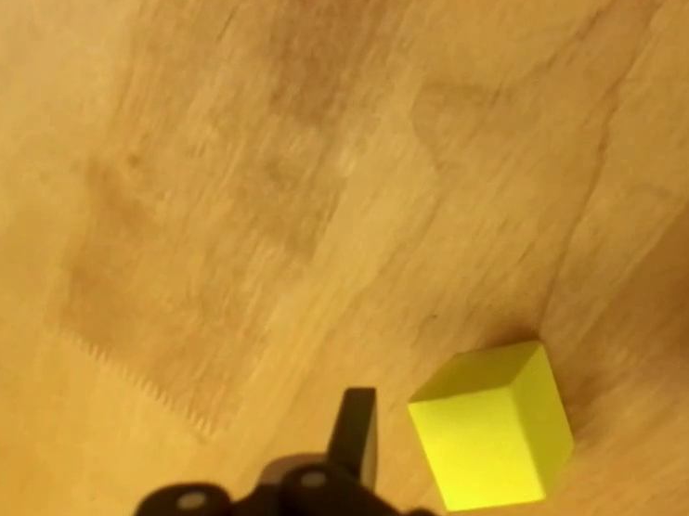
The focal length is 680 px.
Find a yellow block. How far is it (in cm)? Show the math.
Location: (492, 428)
Edges: (468, 352), (515, 504)
Apparent span = √((515 − 468)² + (504 − 352)²) = 159 px
Physical span ≈ 4.3 cm
Depth = focal length × physical span / apparent span = 680 × 4.3 / 159 = 18.4 cm
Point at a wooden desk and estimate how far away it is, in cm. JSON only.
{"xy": [354, 182], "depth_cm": 18.7}
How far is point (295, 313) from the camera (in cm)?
20.8
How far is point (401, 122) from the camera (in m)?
0.177
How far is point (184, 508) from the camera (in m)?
0.104
